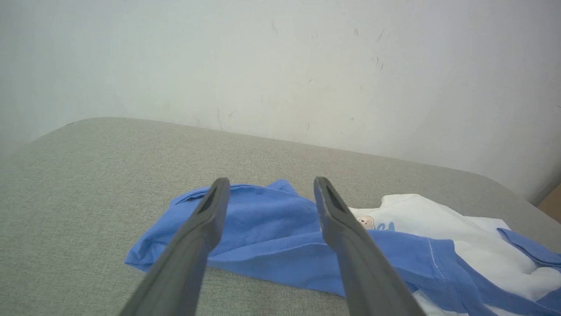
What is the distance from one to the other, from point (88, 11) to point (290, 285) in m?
0.709

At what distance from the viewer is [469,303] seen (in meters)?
0.170

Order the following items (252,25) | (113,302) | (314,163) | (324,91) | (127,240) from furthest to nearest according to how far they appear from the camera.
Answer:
(324,91) > (252,25) > (314,163) > (127,240) > (113,302)

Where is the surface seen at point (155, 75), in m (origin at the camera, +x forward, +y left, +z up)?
(0.566, 0.325, 0.206)

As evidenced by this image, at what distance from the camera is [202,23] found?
510mm

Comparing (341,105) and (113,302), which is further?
(341,105)

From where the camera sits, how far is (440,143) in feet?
2.317

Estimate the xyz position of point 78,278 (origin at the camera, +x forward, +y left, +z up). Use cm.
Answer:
(17.4, 16.9, -10.6)

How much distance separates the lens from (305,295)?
0.196 metres

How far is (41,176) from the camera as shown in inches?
10.36

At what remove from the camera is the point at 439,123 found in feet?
2.193

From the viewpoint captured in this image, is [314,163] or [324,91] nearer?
[314,163]

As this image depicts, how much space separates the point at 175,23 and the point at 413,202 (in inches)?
23.87

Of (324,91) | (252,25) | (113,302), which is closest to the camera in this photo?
(113,302)

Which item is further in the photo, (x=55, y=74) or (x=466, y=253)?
(x=55, y=74)

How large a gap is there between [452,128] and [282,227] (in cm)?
73.6

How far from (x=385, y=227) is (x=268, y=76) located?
1.547 feet

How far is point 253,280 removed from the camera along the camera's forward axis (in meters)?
0.198

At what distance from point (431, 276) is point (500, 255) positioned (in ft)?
0.433

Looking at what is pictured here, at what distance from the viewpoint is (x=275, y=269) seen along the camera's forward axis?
0.194 meters

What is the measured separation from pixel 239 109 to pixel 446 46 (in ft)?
1.916

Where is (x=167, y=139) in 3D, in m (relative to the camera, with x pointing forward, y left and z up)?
(0.394, 0.203, 0.024)

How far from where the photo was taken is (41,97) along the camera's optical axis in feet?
1.885
